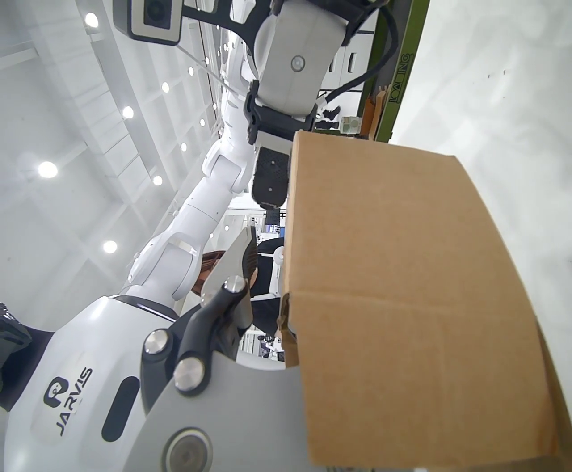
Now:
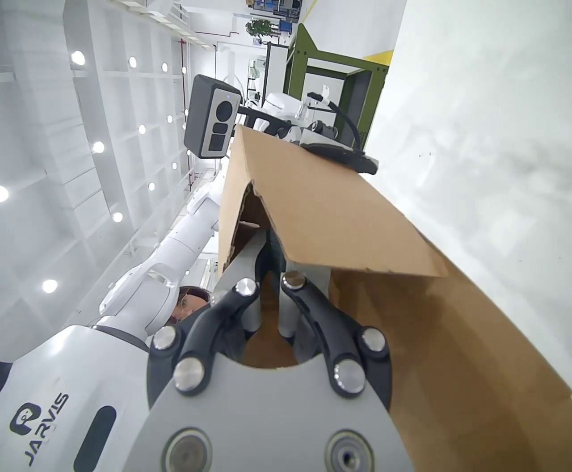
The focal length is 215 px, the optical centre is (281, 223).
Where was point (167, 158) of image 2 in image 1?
[195, 116]
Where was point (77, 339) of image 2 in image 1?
[103, 313]
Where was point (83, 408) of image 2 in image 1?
[107, 381]
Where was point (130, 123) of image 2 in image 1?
[153, 82]
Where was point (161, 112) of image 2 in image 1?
[182, 65]
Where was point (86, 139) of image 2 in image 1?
[116, 106]
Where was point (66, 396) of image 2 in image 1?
[90, 370]
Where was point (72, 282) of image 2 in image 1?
[129, 242]
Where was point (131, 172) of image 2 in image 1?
[162, 134]
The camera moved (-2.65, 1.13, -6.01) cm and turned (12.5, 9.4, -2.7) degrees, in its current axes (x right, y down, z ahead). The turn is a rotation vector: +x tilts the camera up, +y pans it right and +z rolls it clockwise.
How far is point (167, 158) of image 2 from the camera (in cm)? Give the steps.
Same point in image 1: (195, 116)
Lens distortion: small
With the camera's turn undone = (195, 116) rotated by (-12.5, -9.4, 2.7) degrees = (164, 159)
Disparity in x = 164 - 167 = -3 px, too small to triangulate
Depth by eye: about 535.6 cm
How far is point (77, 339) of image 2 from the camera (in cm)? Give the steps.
Same point in image 1: (103, 313)
Lens distortion: too large to triangulate
Depth by eye: about 29.2 cm
